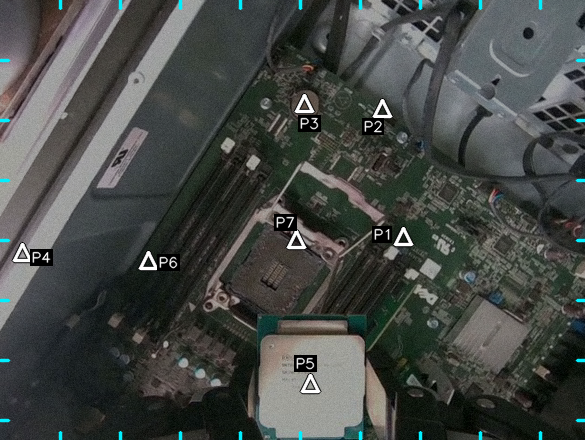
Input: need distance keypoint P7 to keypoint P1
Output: 3.2 in.
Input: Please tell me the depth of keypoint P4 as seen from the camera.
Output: 4.8 in.
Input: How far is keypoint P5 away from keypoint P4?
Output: 4.5 in.
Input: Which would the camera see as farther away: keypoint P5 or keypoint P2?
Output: Keypoint P2.
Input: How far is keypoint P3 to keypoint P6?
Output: 6.5 in.
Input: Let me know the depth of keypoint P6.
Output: 10.8 in.
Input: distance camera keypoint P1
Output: 10.9 in.
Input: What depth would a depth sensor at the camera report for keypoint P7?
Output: 10.6 in.
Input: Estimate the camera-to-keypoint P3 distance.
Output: 10.3 in.
